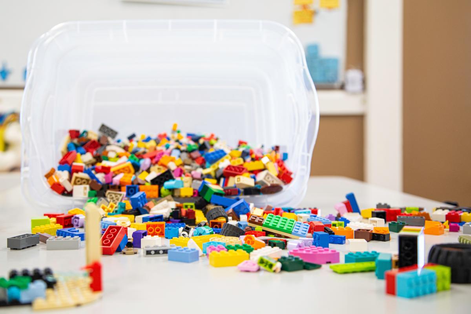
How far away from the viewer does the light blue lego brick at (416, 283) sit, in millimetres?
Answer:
~540 millimetres
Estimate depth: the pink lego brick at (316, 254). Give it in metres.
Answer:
~0.637 metres
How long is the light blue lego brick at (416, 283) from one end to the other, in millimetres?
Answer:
~31 millimetres
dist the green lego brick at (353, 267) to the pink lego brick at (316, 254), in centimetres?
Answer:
~4.1 centimetres
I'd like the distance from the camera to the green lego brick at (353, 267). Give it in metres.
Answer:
~0.608 metres
